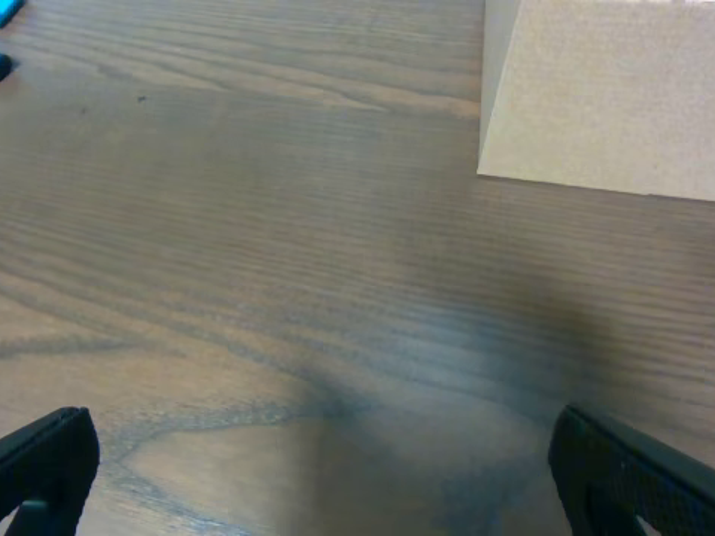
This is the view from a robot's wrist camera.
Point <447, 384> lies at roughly 0.20 metres from the camera.
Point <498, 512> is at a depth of 0.18 metres.
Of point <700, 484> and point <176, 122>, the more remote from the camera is point <176, 122>.
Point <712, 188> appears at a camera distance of 0.25 metres.
